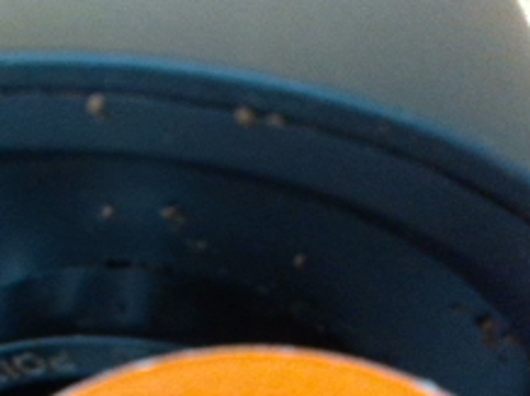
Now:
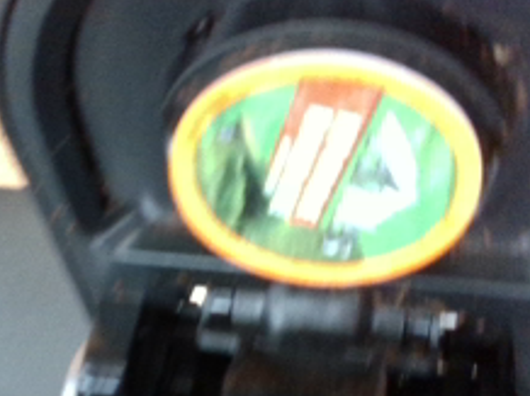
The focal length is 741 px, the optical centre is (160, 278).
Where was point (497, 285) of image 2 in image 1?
out of view
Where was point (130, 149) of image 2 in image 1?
out of view
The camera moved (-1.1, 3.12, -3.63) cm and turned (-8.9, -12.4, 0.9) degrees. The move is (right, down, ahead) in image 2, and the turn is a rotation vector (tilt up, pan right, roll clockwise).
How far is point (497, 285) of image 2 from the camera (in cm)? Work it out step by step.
Same point in image 1: out of view, so can't triangulate
Estimated depth ~ 15.0 cm
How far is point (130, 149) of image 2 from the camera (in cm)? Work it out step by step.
Same point in image 1: out of view, so can't triangulate
Estimated depth ~ 15.1 cm
